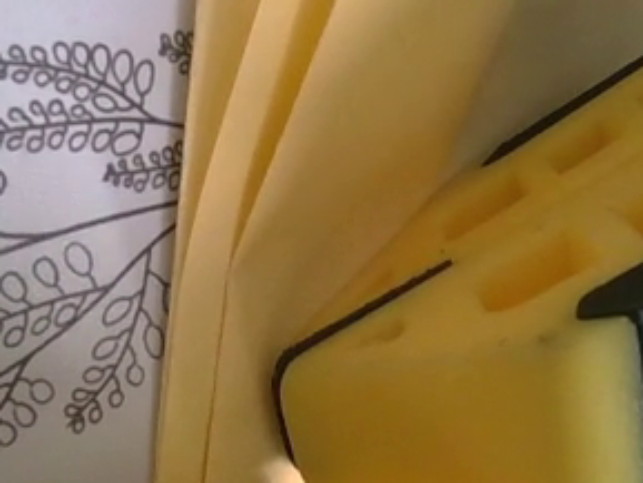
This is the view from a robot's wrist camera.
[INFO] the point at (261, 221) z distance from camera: 8.7 cm
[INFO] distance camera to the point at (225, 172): 8.4 cm
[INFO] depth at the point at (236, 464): 9.0 cm
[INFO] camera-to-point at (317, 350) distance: 8.5 cm
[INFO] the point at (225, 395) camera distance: 8.8 cm
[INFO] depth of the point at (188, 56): 8.1 cm
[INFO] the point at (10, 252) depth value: 7.2 cm
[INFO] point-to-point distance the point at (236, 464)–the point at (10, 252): 3.3 cm
